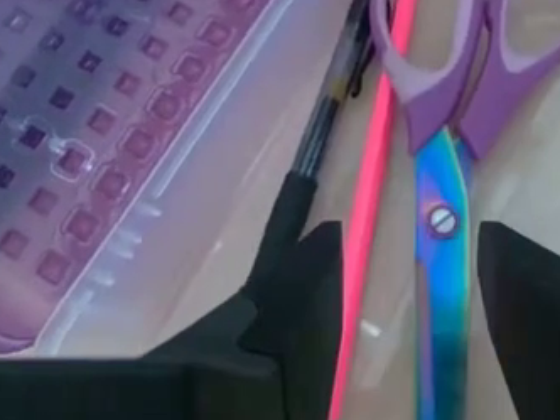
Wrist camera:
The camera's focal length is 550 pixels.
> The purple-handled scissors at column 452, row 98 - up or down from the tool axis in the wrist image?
Up
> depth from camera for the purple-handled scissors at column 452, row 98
Approximately 17.0 cm
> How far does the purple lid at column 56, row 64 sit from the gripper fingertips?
Approximately 16.3 cm
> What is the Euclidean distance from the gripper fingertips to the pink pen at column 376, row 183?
Approximately 6.1 cm
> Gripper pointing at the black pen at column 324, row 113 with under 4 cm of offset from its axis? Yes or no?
Yes
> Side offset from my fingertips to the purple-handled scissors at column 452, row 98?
1.7 cm right
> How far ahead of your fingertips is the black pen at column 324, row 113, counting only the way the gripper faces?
Approximately 8.0 cm
